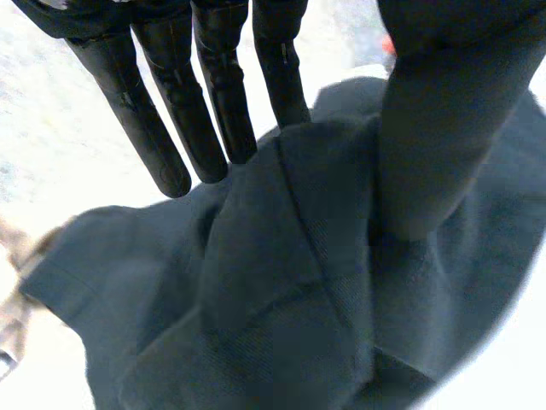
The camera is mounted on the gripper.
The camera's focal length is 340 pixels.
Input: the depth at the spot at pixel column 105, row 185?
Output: roughly 65 cm
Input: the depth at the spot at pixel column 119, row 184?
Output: roughly 64 cm
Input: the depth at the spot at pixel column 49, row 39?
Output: roughly 55 cm
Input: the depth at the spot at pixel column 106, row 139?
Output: roughly 64 cm
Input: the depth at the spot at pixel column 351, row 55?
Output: roughly 95 cm
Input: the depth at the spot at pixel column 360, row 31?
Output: roughly 94 cm
